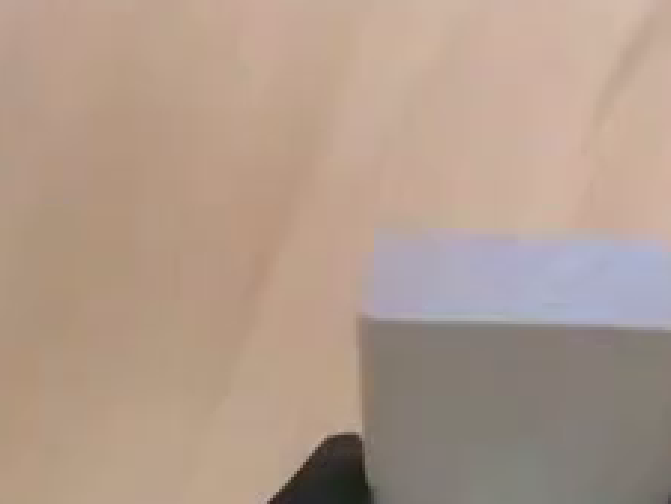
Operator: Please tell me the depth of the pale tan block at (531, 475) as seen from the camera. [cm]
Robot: 8.6 centimetres
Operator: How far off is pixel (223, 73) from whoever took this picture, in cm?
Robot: 16.0 centimetres
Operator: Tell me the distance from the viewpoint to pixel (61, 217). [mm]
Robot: 157 millimetres
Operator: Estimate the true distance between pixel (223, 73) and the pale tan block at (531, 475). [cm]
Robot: 9.5 centimetres
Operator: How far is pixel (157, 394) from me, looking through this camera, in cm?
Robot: 16.4 centimetres
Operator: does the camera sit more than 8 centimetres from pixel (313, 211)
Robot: yes
